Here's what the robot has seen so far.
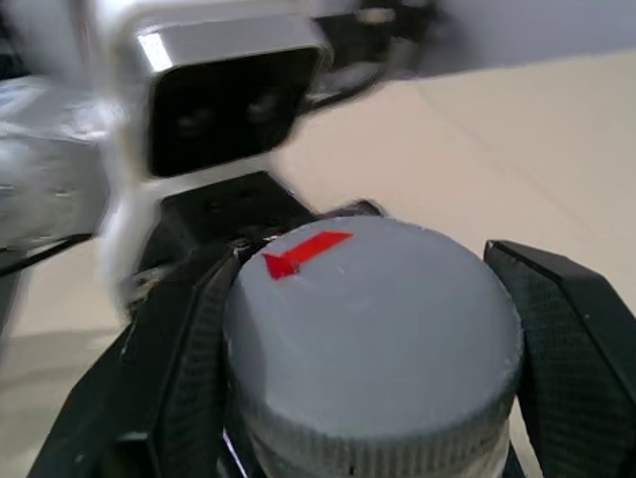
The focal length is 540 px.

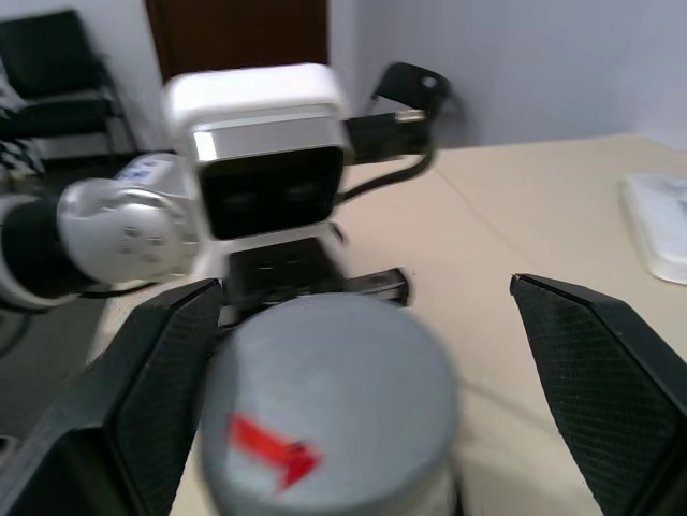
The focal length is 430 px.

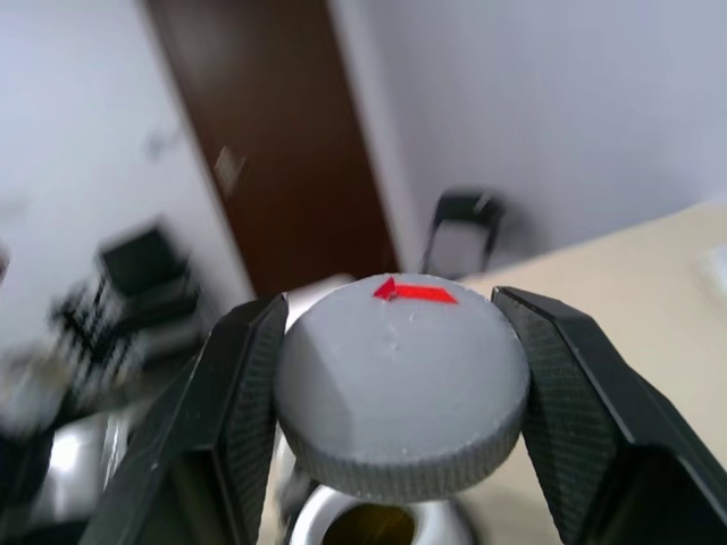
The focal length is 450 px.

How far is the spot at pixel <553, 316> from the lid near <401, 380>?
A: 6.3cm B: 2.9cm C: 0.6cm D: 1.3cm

B

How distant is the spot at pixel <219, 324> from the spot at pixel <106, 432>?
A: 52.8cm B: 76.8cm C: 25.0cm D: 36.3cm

C

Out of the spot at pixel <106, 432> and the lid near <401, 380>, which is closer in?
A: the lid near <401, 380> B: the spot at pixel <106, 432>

A

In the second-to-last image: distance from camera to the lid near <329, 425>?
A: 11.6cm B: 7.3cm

B

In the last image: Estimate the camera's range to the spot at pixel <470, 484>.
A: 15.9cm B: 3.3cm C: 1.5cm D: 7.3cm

D

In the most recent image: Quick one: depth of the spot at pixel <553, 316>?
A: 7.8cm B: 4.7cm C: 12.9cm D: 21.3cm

A

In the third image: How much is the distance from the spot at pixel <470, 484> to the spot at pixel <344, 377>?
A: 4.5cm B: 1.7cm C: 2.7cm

C

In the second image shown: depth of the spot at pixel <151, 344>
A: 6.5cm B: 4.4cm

A

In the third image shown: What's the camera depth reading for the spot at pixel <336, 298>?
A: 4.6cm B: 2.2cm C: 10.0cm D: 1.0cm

C

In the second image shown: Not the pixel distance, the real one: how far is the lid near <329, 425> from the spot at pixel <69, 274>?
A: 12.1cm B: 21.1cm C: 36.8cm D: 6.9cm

B

